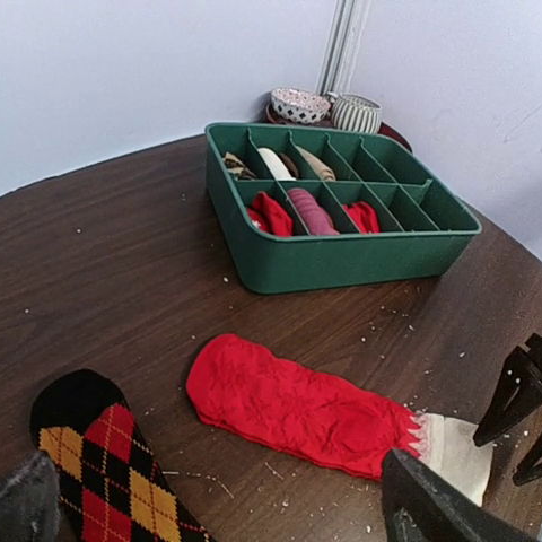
Operator: I need to line up with the divided tray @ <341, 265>. How far sideways?
1: left: 119 millimeters
2: right: 119 millimeters
Robot: 2
Operator: From the camera, how far is the divided tray?
1: 362 millimeters
2: 666 millimeters
3: 197 millimeters
4: 107 millimeters
Robot: 1
Operator: Along the approach direction, how far is the argyle sock @ <108, 463> past the fingertips?
1: 171 millimeters
2: 97 millimeters
3: 56 millimeters
Robot: 2
Operator: How close are the fingertips to the red sock @ <296, 409>, distance-wise?
1: 204 millimeters
2: 123 millimeters
Robot: 1
